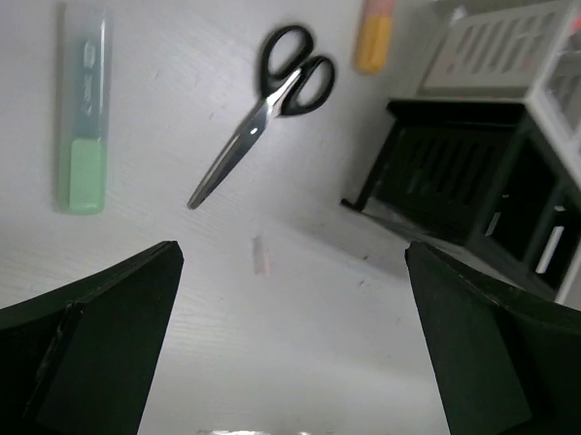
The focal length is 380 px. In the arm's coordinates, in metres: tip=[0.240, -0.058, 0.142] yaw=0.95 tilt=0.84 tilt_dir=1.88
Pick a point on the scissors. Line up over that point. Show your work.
Scissors: at (281, 85)
Going straight down, the gripper lands at: (185, 189)
Offset right in the picture ≈ 0.075 m
Offset up in the picture ≈ 0.071 m
Picture right, in the arm's axes = (cos(yaw), sin(yaw)) = (cos(0.95), sin(0.95)) = (0.582, 0.813)
Picture up, in the arm's axes = (-sin(yaw), cos(yaw)) = (-0.813, 0.582)
Move = offset right × picture right + offset up × picture up = 0.075 × (0.582, 0.813) + 0.071 × (-0.813, 0.582) = (-0.014, 0.102) m
Goal = tip + move = (0.240, -0.058) + (-0.014, 0.102) = (0.226, 0.044) m
Distance to move = √((-0.014)² + 0.102²) = 0.103 m
Lined up before moving (within 0.02 m)? 0.103 ≥ 0.02, so no
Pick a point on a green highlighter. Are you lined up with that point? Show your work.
Green highlighter: at (86, 22)
Going straight down, the gripper lands at: (185, 189)
Offset right in the picture ≈ -0.049 m
Offset up in the picture ≈ 0.100 m
Picture right, in the arm's axes = (cos(yaw), sin(yaw)) = (cos(0.95), sin(0.95)) = (0.582, 0.813)
Picture up, in the arm's axes = (-sin(yaw), cos(yaw)) = (-0.813, 0.582)
Move = offset right × picture right + offset up × picture up = -0.049 × (0.582, 0.813) + 0.100 × (-0.813, 0.582) = (-0.110, 0.018) m
Goal = tip + move = (0.240, -0.058) + (-0.110, 0.018) = (0.130, -0.040) m
Distance to move = √((-0.110)² + 0.018²) = 0.111 m
Lined up (within 0.02 m)? 0.111 ≥ 0.02, so no
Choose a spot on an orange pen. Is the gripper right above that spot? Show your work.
Orange pen: at (376, 34)
Going straight down, the gripper lands at: (185, 189)
Offset right in the picture ≈ 0.159 m
Offset up in the picture ≈ 0.113 m
Picture right, in the arm's axes = (cos(yaw), sin(yaw)) = (cos(0.95), sin(0.95)) = (0.582, 0.813)
Picture up, in the arm's axes = (-sin(yaw), cos(yaw)) = (-0.813, 0.582)
Move = offset right × picture right + offset up × picture up = 0.159 × (0.582, 0.813) + 0.113 × (-0.813, 0.582) = (0.001, 0.195) m
Goal = tip + move = (0.240, -0.058) + (0.001, 0.195) = (0.241, 0.137) m
Distance to move = √(0.001² + 0.195²) = 0.195 m
Lined up (within 0.02 m)? 0.195 ≥ 0.02, so no
